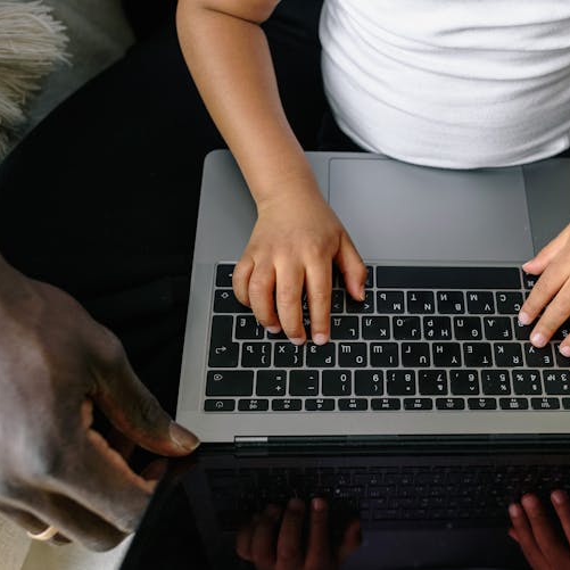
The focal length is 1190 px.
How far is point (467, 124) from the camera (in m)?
0.822
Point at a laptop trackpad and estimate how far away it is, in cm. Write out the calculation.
Position in the image: (430, 213)
Edges: (330, 197), (528, 226)
Size in pixels = √((528 - 330)² + (226 - 197)²) = 200 px
Actual size ≈ 13.4 cm
Distance = focal length × actual size / size in pixels = 1190 × 13.4 / 200 = 79.7 cm
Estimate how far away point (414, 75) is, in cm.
81.0
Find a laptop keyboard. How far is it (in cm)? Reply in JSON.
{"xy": [422, 353], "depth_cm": 72.7}
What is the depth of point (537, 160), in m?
0.842
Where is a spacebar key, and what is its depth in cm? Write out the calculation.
Position in the image: (446, 278)
Edges: (374, 277), (519, 278)
Size in pixels = √((519 - 374)² + (278 - 277)²) = 145 px
Actual size ≈ 9.2 cm
Distance = focal length × actual size / size in pixels = 1190 × 9.2 / 145 = 75.5 cm
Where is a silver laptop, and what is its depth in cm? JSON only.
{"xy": [412, 315], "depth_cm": 74.1}
